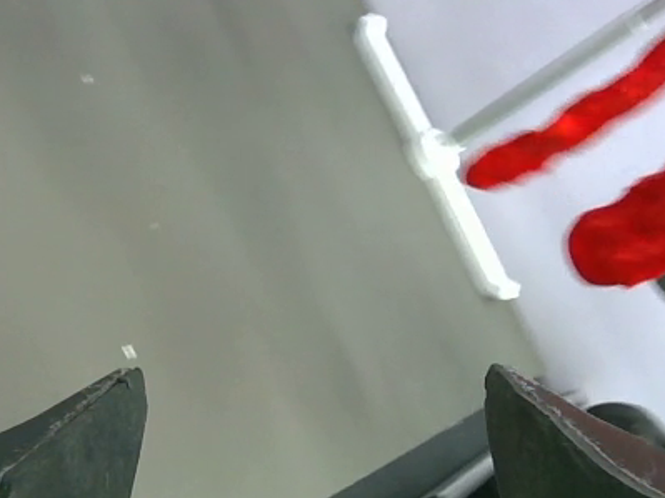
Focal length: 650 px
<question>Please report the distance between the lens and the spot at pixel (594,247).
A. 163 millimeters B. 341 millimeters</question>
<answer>B</answer>
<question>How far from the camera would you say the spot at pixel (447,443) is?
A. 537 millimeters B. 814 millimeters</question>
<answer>A</answer>
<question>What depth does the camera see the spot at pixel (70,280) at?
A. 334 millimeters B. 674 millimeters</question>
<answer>A</answer>
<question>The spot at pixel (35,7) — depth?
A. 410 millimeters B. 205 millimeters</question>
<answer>A</answer>
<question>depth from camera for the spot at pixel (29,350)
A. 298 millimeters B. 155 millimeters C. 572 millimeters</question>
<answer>A</answer>
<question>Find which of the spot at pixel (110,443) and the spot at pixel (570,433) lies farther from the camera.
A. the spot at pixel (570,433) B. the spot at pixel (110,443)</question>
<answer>B</answer>
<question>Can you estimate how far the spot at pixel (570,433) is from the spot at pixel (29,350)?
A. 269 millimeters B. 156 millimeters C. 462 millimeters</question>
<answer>A</answer>
